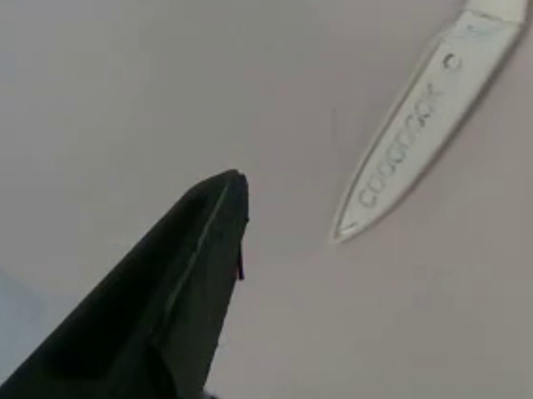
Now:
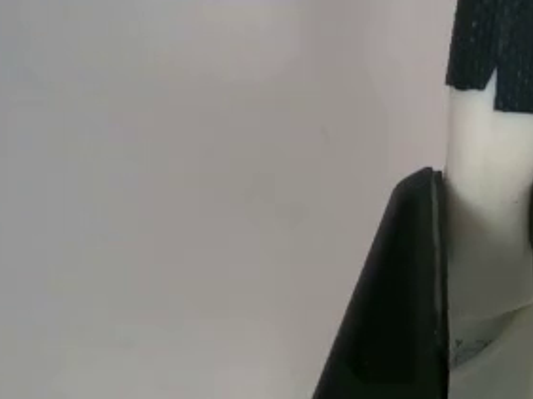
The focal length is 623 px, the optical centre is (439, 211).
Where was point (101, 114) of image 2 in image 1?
out of view
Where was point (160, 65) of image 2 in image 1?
out of view
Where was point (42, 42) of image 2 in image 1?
out of view
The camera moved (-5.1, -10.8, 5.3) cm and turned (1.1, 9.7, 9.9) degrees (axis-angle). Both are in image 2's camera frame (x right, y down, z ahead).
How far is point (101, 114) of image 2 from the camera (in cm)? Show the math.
In image 1: out of view, so can't triangulate
Depth by eye ≈ 23.1 cm
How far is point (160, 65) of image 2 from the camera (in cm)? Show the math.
In image 1: out of view, so can't triangulate
Depth by eye ≈ 23.0 cm
